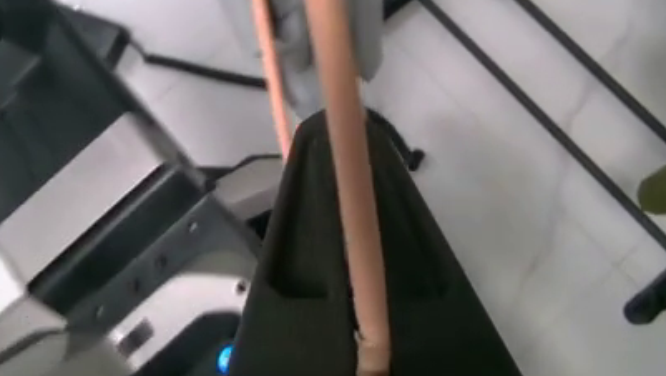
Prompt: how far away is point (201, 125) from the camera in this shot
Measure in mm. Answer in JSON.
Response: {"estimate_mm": 1088}

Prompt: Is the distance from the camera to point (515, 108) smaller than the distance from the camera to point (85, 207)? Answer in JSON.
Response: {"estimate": false}

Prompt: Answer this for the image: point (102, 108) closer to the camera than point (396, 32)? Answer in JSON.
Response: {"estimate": true}

